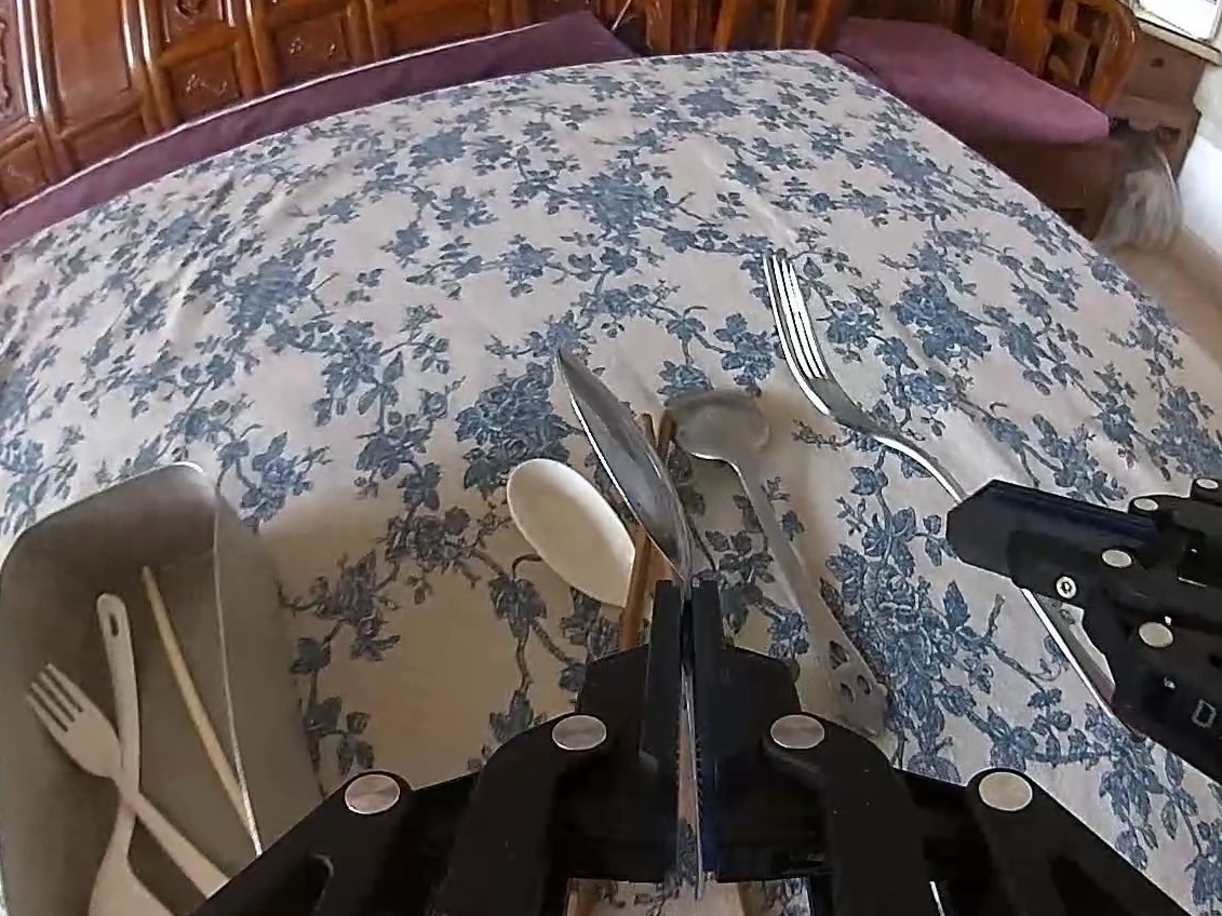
Input: Suppose the image were accidentally flipped left-to-right. On which side of centre would the blue floral cloth at x=336, y=312 then be, right or left?
Output: Right
Input: If you were moving the blue floral cloth at x=336, y=312 instead, would you move it right or left, as the camera sees it, to put it dead centre?
Output: Right
